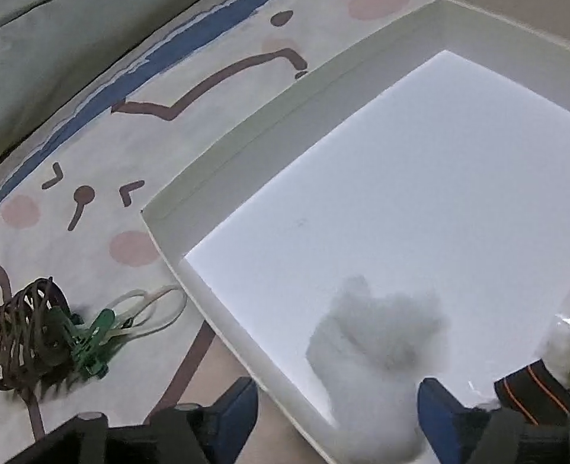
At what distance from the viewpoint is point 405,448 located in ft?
0.588

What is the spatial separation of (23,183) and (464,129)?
0.360 m

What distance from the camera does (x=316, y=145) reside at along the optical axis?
299 millimetres

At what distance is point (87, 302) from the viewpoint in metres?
0.286

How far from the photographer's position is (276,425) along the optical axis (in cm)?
20.2

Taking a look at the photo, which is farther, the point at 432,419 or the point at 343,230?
the point at 343,230

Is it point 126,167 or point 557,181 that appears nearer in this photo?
point 557,181

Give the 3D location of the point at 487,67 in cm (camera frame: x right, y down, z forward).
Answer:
(15.1, -13.1, 29.9)

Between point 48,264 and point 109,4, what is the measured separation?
0.356m

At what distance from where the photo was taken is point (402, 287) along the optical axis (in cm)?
22.4

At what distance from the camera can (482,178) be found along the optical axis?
0.248 m

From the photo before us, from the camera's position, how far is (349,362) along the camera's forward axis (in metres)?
0.210

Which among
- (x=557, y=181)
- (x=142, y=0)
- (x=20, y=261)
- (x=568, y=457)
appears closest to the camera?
(x=568, y=457)

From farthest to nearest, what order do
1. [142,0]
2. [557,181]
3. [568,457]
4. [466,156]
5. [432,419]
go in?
[142,0], [466,156], [557,181], [432,419], [568,457]

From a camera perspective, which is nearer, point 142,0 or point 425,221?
point 425,221

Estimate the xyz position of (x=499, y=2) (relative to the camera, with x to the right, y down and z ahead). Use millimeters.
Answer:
(209, -244, 372)

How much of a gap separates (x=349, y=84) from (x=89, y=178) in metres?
0.217

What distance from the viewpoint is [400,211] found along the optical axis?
0.825 feet

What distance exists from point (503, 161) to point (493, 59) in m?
0.099

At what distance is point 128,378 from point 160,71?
29.1 cm

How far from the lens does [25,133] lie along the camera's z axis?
1.567ft

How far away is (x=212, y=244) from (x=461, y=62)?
0.234 meters

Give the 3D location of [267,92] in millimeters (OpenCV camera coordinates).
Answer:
(-16, -115, 351)
